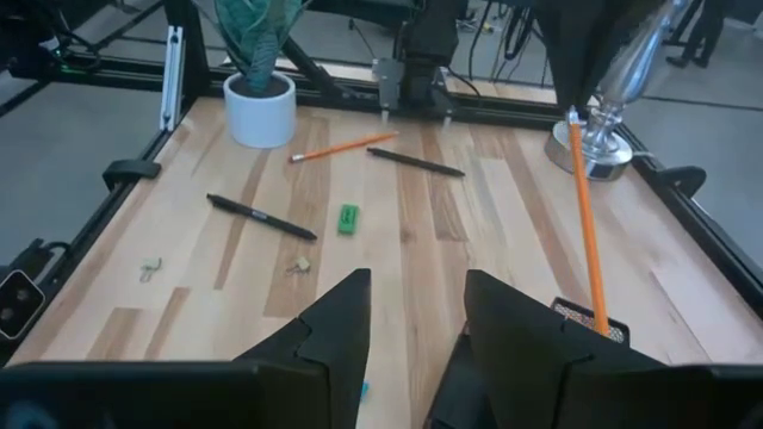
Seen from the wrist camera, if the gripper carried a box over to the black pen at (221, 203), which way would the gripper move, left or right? Left.
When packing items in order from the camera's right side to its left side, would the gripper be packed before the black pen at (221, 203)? Yes.
